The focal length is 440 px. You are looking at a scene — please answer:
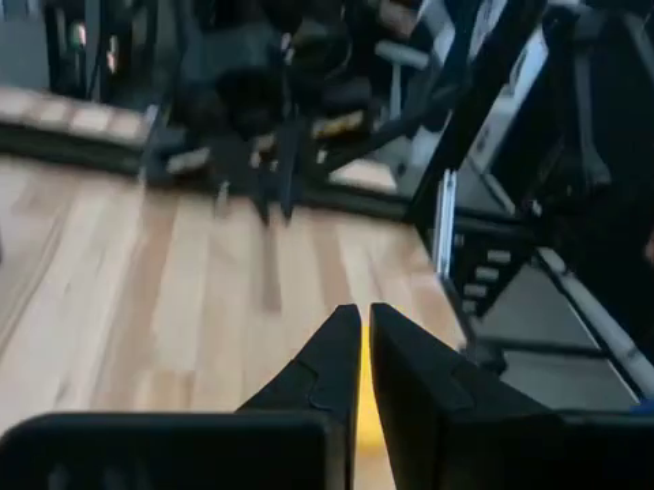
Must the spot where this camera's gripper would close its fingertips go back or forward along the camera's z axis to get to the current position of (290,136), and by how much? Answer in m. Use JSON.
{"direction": "forward", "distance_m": 0.241}

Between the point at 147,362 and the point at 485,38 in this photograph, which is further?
the point at 485,38

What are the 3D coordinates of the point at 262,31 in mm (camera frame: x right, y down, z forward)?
(-48, -156, 324)

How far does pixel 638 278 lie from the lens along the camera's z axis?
80.25 inches

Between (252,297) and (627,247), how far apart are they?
2222 mm

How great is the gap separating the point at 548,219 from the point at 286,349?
0.532 m

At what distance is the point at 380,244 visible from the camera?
0.652 m

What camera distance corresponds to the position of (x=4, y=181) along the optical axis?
52.5cm

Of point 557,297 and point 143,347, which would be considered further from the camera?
point 557,297

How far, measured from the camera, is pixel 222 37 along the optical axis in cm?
31.8

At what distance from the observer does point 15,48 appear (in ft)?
8.347

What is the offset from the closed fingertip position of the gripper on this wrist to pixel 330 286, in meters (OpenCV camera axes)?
(-0.006, 0.031, 0.437)

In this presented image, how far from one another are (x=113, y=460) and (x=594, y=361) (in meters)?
2.320

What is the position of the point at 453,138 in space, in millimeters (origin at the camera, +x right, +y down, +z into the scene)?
(178, -151, 624)

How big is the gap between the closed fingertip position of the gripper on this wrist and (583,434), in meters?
0.075

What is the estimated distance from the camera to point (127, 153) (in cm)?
61.8

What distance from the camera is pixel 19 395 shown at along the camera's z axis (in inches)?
13.46

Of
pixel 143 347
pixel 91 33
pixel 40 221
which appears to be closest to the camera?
pixel 143 347

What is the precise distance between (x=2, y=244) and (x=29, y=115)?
0.288 m

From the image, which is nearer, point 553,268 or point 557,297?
point 557,297

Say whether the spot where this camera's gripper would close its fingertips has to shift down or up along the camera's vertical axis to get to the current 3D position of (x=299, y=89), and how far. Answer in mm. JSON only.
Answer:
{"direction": "up", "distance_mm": 143}

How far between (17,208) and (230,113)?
321 millimetres

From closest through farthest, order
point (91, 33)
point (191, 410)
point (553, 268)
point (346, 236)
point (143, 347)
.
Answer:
point (191, 410), point (143, 347), point (346, 236), point (91, 33), point (553, 268)

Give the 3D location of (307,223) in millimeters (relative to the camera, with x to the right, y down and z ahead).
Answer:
(-29, -30, 639)

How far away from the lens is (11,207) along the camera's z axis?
49.4cm

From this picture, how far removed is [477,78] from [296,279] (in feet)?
1.131

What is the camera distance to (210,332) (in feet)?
1.451
